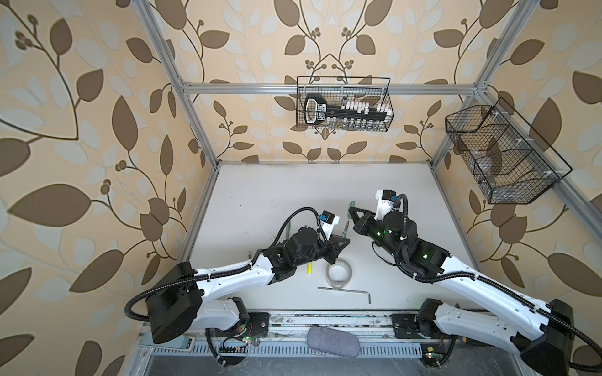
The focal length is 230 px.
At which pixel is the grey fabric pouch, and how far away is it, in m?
(334, 342), 0.692 m
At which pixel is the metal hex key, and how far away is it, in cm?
(346, 290), 82.7 cm
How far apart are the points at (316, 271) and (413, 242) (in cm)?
42.9
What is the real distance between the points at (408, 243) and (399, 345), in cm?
41.9
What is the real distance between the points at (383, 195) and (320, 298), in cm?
44.4
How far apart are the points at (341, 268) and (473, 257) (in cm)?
55.9
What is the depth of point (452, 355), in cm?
69.9
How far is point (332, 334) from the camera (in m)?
0.707
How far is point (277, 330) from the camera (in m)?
0.746
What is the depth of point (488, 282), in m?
0.463
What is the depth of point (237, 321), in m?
0.628
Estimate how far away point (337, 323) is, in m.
0.763
